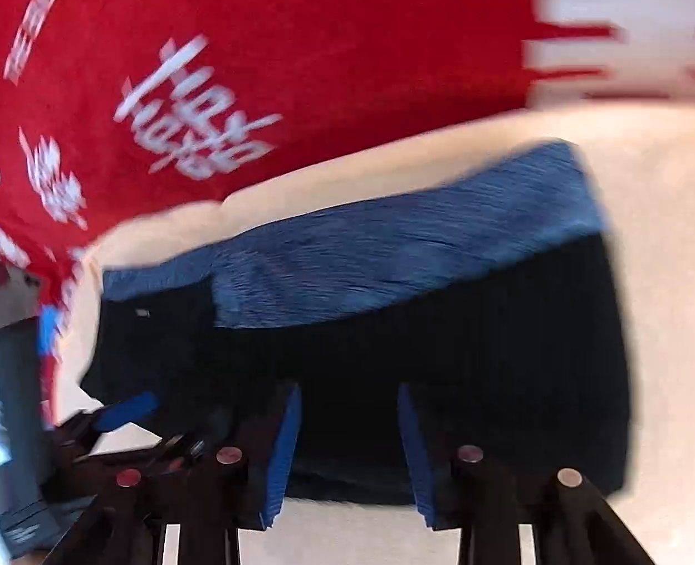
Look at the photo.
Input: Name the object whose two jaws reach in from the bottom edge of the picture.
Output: A robotic gripper
Input: How much distance separates the camera from the pants near (x=468, y=369)? A rough figure will do.
Output: 16 cm
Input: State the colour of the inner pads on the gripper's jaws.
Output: The inner pads are blue.
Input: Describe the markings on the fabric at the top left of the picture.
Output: White character-like designs
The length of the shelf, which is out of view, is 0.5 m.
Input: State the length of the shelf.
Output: The shelf is 0.5 m long.
Input: Need to know if the spot at (x=386, y=9) is further from the camera than the spot at (x=220, y=473).
Output: yes
Input: what depth is the spot at (x=532, y=155) at
A rough figure will do.
Output: 15 cm
